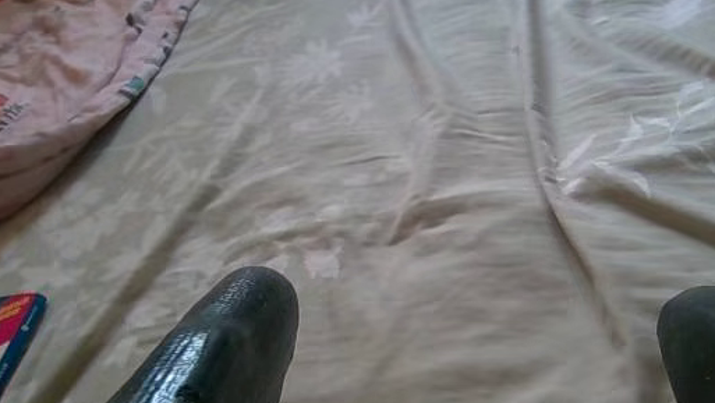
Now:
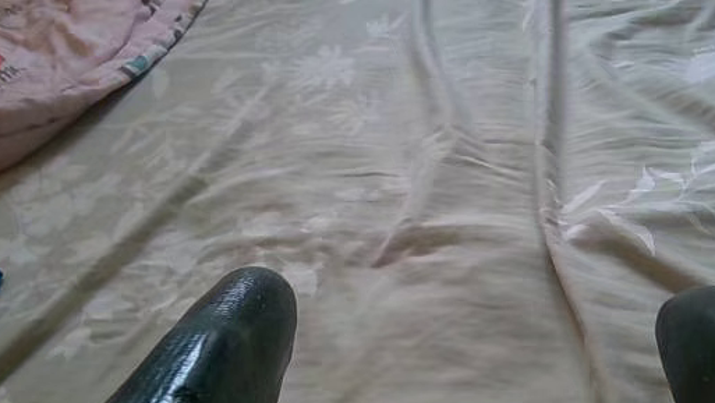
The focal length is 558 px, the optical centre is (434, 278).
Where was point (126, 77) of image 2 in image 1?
[125, 99]
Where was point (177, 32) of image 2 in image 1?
[166, 49]
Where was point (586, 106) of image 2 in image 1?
[569, 66]
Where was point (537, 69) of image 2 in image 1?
[517, 36]
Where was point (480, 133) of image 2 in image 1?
[471, 105]
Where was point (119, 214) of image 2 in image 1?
[143, 228]
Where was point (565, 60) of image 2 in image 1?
[544, 24]
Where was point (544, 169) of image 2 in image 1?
[537, 131]
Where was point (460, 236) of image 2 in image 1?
[466, 204]
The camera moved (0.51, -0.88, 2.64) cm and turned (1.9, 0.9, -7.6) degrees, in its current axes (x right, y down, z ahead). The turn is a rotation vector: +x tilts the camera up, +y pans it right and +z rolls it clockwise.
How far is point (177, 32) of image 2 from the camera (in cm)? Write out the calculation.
Same point in image 1: (166, 49)
Lens distortion: small
Without the rotation = (166, 49) rotated by (-1.9, -0.9, 7.6) degrees = (190, 35)
Parallax in x = 190 - 177 = 13 px
Pixels from centre = 190 - 434 = -244 px
Depth = (focal length · move right - pixels from centre · move ahead) / parallax = (558 · 0.51 - (-244) · 2.64) / 13 = (284.58 - (-644.16)) / 13 = 928.74 / 13 = 71.4 cm
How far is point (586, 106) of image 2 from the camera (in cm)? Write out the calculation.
Same point in image 1: (569, 66)
Lens distortion: small
Without the rotation = (569, 66) rotated by (-1.9, -0.9, 7.6) degrees = (583, 106)
Parallax in x = 583 - 586 = -3 px, too small to triangulate
Estimated depth ≈ 48.9 cm
